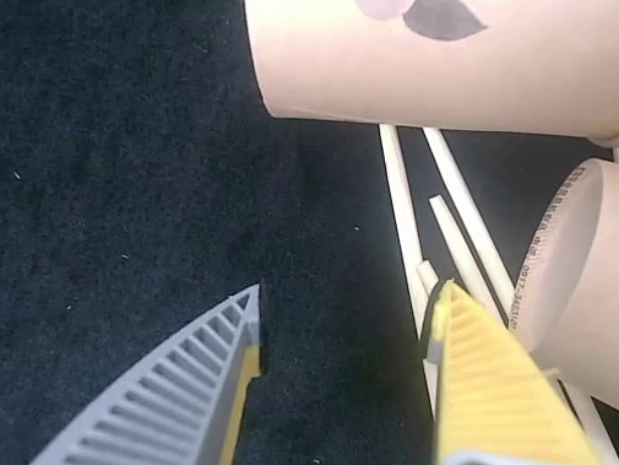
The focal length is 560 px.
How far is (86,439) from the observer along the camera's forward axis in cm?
8.4

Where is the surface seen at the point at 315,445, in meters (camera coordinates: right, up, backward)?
(0.002, -0.062, -0.163)

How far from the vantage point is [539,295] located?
0.422 feet

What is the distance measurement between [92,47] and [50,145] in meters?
0.033

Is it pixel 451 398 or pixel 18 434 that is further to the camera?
pixel 18 434

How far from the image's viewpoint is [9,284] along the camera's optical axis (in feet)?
0.556

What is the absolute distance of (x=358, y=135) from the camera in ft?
0.552

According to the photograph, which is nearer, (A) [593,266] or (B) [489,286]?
(A) [593,266]

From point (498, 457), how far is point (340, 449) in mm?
84

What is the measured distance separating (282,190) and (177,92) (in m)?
0.044

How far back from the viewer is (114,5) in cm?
17.2

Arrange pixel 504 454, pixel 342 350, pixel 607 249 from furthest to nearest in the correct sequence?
1. pixel 342 350
2. pixel 607 249
3. pixel 504 454

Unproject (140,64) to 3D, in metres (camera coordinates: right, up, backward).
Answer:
(-0.052, 0.051, -0.171)

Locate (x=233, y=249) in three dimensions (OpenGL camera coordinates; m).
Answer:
(-0.023, -0.005, -0.168)

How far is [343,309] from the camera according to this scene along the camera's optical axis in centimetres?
16.6

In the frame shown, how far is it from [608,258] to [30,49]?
0.554ft

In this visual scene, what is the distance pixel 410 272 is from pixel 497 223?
3.0 centimetres

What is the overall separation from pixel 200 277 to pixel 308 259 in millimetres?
33

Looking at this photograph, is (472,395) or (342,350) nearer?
(472,395)

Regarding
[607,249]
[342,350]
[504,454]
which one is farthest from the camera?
[342,350]

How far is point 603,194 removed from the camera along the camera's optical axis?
11.4 centimetres

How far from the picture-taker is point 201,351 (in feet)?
0.344

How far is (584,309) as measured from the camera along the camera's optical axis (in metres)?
0.112
